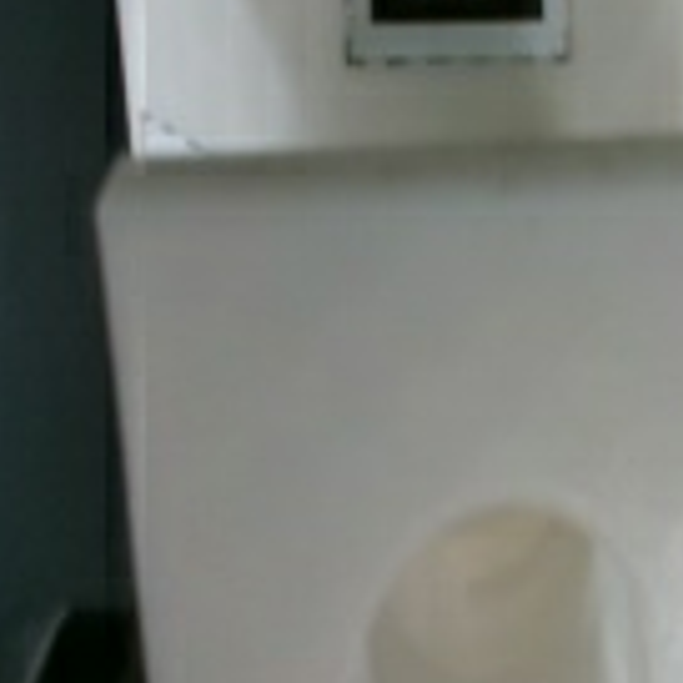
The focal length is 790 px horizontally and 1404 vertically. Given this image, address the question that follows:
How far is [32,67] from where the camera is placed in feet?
0.389

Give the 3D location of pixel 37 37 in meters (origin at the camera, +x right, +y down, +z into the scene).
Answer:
(-0.043, -0.024, 0.117)

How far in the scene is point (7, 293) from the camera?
5.05 inches

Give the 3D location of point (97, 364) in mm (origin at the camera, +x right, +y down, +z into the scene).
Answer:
(-38, 2, 131)

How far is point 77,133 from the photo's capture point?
12.1cm

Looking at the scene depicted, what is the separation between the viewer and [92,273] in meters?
0.127

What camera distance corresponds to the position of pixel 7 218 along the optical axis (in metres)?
0.125

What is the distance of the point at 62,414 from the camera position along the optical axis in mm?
134

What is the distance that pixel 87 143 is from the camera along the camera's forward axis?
0.121 m

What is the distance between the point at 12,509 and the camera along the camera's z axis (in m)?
0.139

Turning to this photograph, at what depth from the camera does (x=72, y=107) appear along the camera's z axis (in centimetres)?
12.0

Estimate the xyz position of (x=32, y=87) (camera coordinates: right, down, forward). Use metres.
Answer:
(-0.044, -0.021, 0.119)
